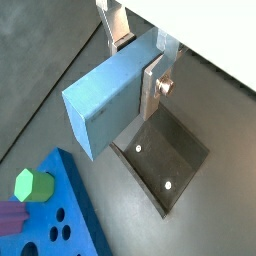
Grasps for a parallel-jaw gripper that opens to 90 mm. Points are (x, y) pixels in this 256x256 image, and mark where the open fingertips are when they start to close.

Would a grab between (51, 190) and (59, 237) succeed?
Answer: No

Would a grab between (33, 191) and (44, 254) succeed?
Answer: No

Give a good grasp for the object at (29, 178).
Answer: [[34, 210], [42, 163]]

